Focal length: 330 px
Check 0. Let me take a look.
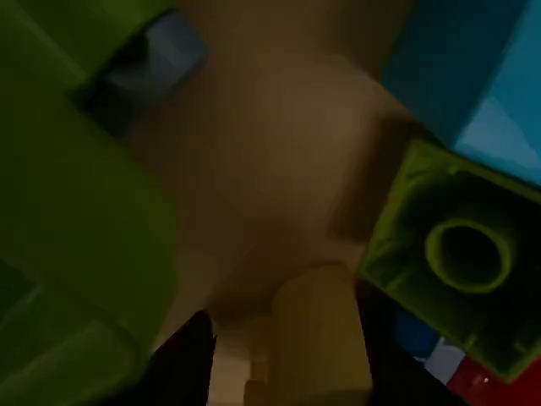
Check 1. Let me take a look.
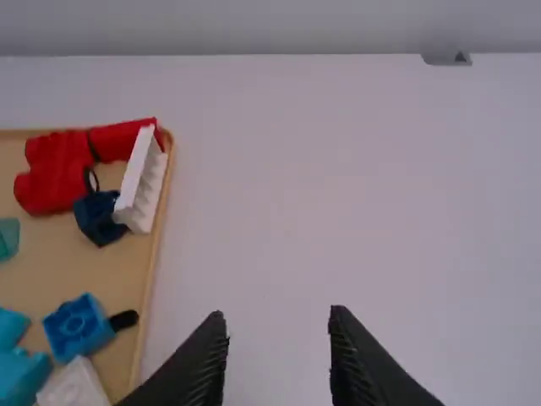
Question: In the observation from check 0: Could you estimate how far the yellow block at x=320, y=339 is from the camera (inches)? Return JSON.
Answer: {"result_in": 2.6}

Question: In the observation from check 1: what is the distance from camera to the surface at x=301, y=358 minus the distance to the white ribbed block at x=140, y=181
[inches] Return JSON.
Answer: {"result_in": -2.0}

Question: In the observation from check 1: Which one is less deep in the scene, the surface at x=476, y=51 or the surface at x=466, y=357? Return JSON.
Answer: {"result": "surface at x=466, y=357"}

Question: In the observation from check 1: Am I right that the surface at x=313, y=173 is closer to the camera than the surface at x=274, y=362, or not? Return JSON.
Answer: {"result": false}

